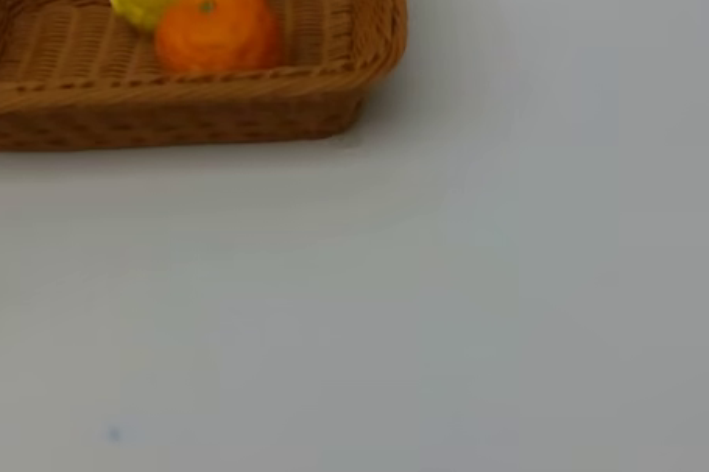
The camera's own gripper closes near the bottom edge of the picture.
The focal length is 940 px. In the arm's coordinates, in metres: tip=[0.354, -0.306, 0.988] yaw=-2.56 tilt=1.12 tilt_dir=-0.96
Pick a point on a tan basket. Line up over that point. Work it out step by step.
Tan basket: at (7, 105)
Spot straight below the gripper: below the image
Offset right in the image ≈ -0.186 m
Offset up in the image ≈ 0.334 m
Image right, in the arm's axes = (cos(yaw), sin(yaw)) = (cos(-2.56), sin(-2.56)) = (-0.836, -0.549)
Image up, in the arm's axes = (-sin(yaw), cos(yaw)) = (0.549, -0.836)
Move = offset right × image right + offset up × image up = -0.186 × (-0.836, -0.549) + 0.334 × (0.549, -0.836) = (0.339, -0.177) m
Target = tip + move = (0.354, -0.306) + (0.339, -0.177) = (0.693, -0.483) m
Distance to move = √(0.339² + (-0.177)²) = 0.382 m
Lined up before the move (within 0.02 m)? 0.382 ≥ 0.02, so no
